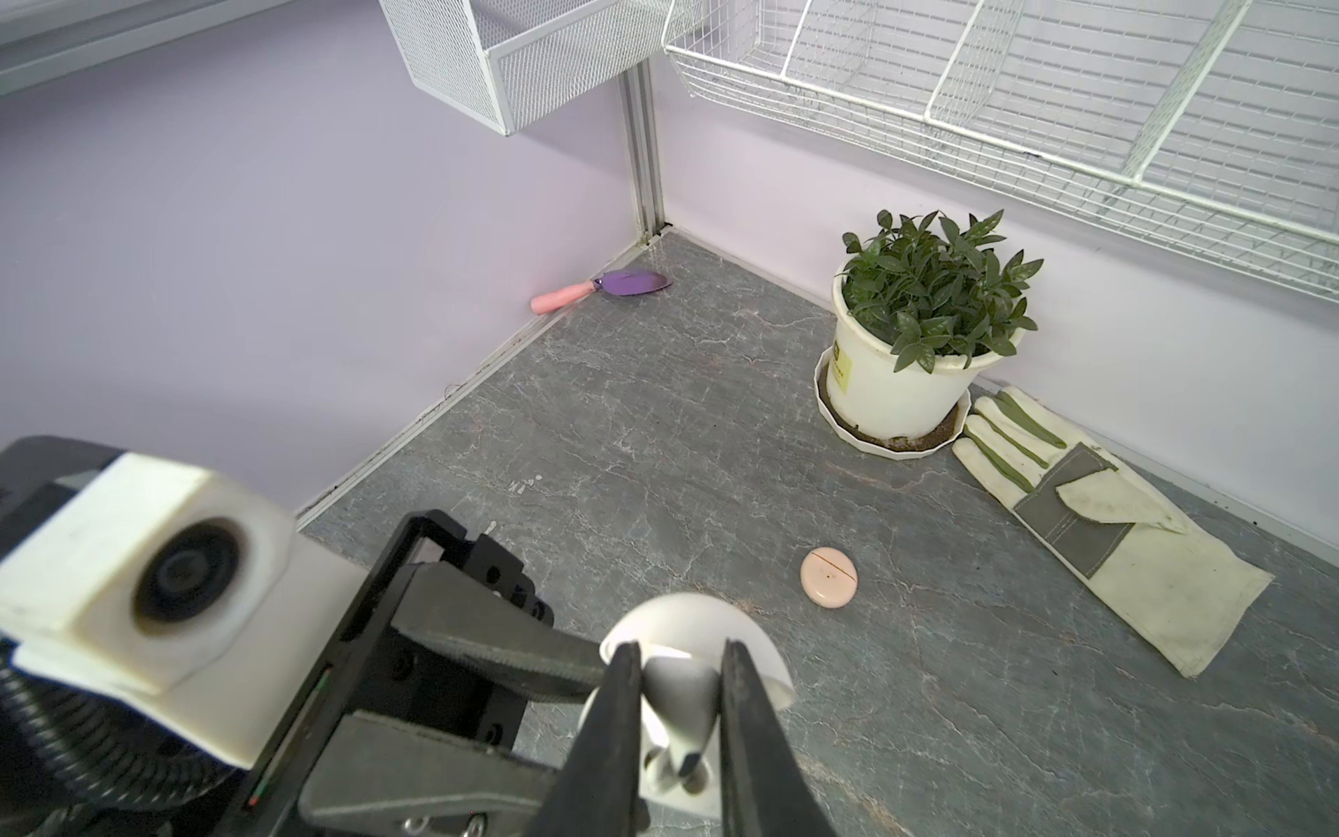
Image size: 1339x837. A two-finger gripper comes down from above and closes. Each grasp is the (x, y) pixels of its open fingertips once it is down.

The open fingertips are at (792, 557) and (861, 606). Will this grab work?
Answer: Yes

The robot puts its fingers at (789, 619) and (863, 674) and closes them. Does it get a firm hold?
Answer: No

